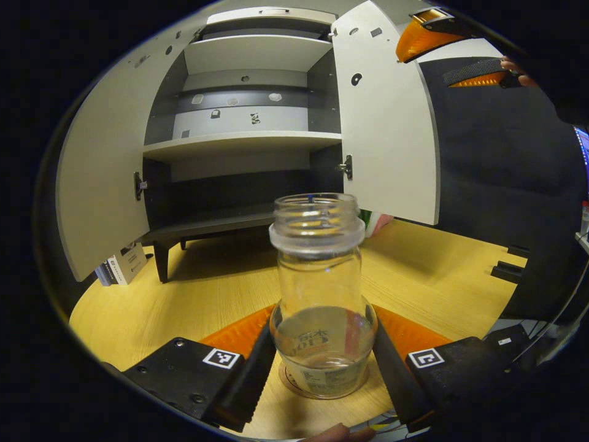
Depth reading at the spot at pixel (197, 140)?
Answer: ~31.7 cm
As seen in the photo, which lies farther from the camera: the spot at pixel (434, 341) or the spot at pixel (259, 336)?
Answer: the spot at pixel (259, 336)
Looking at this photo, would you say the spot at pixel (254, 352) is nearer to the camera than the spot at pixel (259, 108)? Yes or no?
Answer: yes
